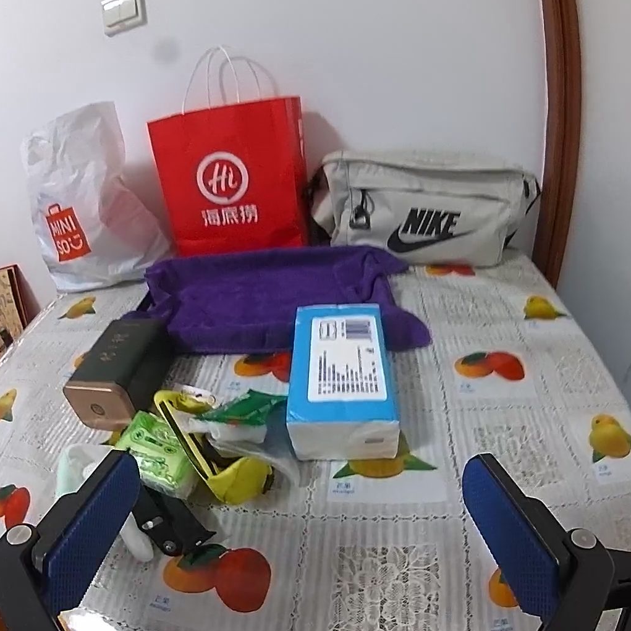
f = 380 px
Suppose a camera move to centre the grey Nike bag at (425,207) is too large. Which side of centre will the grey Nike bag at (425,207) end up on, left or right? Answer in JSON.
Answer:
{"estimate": "left"}
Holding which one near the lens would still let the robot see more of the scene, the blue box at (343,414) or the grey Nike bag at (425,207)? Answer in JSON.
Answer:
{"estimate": "the blue box"}
